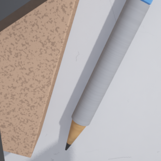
which one closer to camera, the spot at column 94, row 152 or the spot at column 122, row 56? Reply in plain English. -> Looking at the spot at column 94, row 152 and the spot at column 122, row 56, the camera sits closer to the spot at column 122, row 56.
What's the z-distance of the marker seen at column 107, row 65 from the camera? Reply in plain English. -> As far as I can tell, the marker seen at column 107, row 65 is 17 centimeters from the camera.
Is the distance from the camera to the spot at column 160, row 146 greater than the distance to the box seen at column 15, row 75? -> yes
Between the spot at column 14, row 91 and the spot at column 120, row 74, which is nearer the lens? Reply in plain English. -> Weighing the spot at column 120, row 74 against the spot at column 14, row 91 for camera distance, the nearer is the spot at column 14, row 91.
